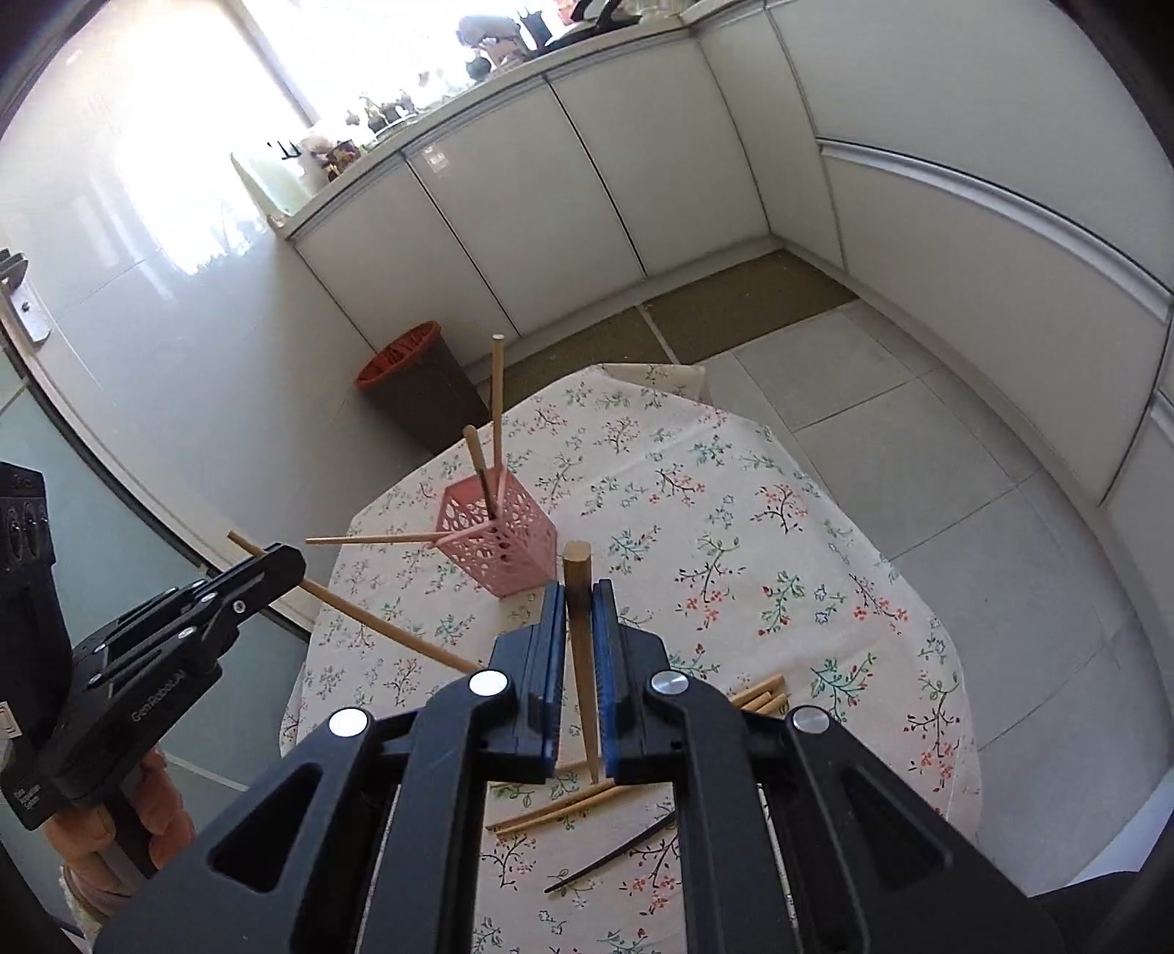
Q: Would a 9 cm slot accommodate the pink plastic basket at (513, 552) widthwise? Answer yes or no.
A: No.
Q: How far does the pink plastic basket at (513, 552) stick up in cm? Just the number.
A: 10.0
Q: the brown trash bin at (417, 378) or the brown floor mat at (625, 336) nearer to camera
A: brown trash bin
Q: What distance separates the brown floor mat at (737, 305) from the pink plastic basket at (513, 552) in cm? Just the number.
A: 96.1
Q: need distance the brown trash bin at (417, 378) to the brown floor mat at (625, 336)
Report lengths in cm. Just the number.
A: 55.7
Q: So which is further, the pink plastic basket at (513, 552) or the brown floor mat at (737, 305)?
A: brown floor mat
